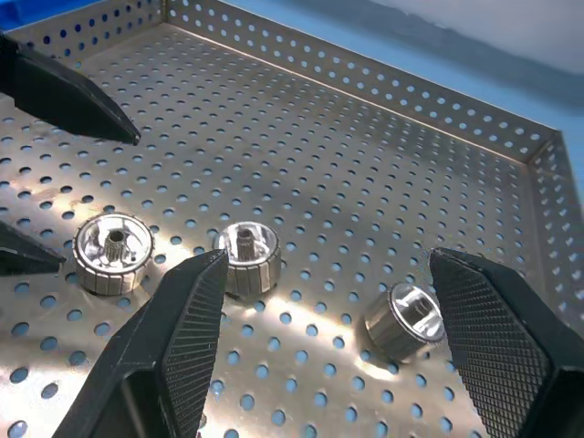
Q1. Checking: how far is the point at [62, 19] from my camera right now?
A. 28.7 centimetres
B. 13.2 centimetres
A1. A

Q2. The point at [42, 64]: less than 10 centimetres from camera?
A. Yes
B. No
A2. B

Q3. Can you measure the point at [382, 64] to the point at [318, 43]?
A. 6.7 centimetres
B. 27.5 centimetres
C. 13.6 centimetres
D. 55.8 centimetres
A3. A

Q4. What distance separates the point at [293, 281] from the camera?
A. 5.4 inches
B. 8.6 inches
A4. B

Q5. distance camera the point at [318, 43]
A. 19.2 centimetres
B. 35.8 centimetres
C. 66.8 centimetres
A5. B

